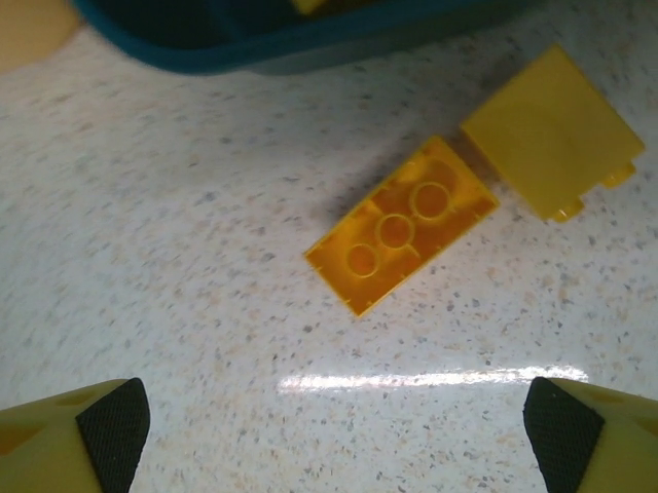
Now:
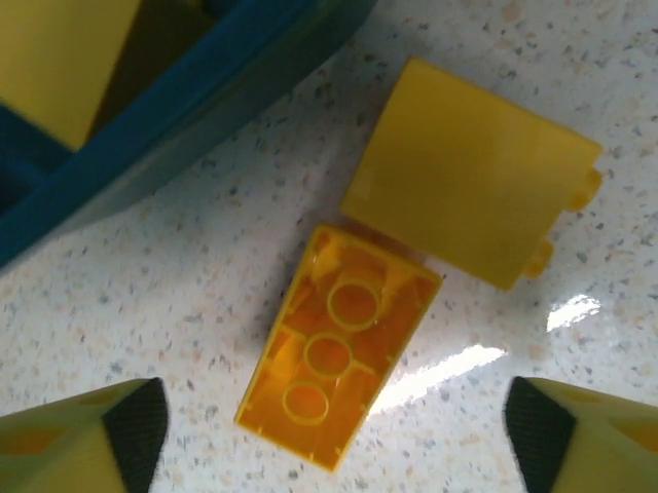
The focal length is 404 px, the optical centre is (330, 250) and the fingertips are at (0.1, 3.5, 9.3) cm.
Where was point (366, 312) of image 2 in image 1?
[435, 210]
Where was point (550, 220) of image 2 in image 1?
[590, 184]
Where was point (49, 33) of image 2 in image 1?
out of view
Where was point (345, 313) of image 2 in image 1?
[421, 205]
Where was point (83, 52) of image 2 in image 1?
out of view
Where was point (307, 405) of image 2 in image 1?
[361, 263]
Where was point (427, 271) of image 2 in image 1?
[491, 195]
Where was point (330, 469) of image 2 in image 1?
[357, 314]
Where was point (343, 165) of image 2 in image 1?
[457, 110]
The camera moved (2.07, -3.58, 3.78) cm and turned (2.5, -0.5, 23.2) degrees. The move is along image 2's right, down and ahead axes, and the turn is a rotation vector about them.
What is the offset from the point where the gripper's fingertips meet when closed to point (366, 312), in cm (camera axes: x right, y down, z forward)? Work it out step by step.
Match in image 1: (435, 210)
Lens distortion: small
Without the rotation = (435, 210) rotated by (-2.5, 0.5, -23.2) degrees = (417, 189)
Shift in y = 189 - 312 = -123 px
Pixels from centre = 189 - 250 = -61 px
Depth = (focal length · move down - pixels from centre · move ahead) / shift = (404 · (-3.58) - (-61) · 3.78) / (-123) = (-1446.32 - (-230.58)) / (-123) = -1215.74 / (-123) = 9.9 cm
Right of the camera = (x - centre x) · depth / focal length = (366 - 330) · 9.9 / 404 = 0.9 cm
Down from the camera = (y - centre y) · depth / focal length = (312 - 250) · 9.9 / 404 = 1.5 cm
From the fingertips = (right, down, depth) - fingertips = (0.9, 1.5, 9.9) - (0.1, 3.5, 9.3) = (0.8, -2.0, 0.6) cm
Between the fingers? maybe
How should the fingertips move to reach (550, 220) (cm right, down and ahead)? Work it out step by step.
Match in image 1: (590, 184)
Lens distortion: small
Without the rotation = (590, 184) rotated by (-2.5, 0.5, -23.2) degrees = (549, 104)
Shift in y = 104 - 220 = -116 px
Pixels from centre = 104 - 250 = -146 px
Depth = (focal length · move down - pixels from centre · move ahead) / shift = (404 · (-3.58) - (-146) · 3.78) / (-116) = (-1446.32 - (-551.88)) / (-116) = -894.44 / (-116) = 7.7 cm
Right of the camera = (x - centre x) · depth / focal length = (550 - 330) · 7.7 / 404 = 4.2 cm
Down from the camera = (y - centre y) · depth / focal length = (220 - 250) · 7.7 / 404 = -0.6 cm
From the fingertips = (right, down, depth) - fingertips = (4.2, -0.6, 7.7) - (0.1, 3.5, 9.3) = (4.1, -4.1, -1.6) cm
Between the fingers? no
